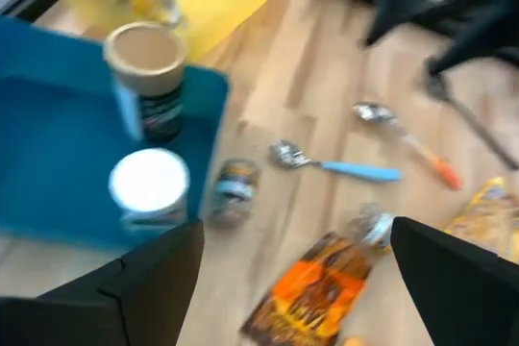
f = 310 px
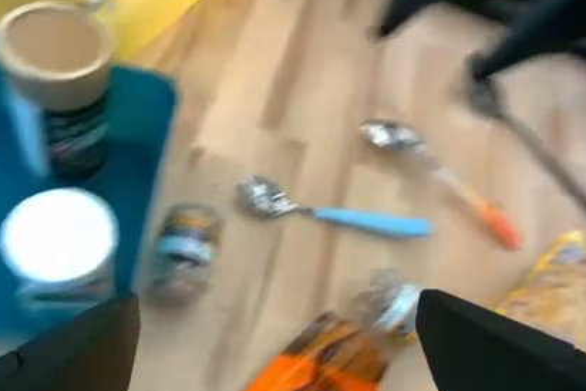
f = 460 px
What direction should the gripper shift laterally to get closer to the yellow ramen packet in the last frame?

right

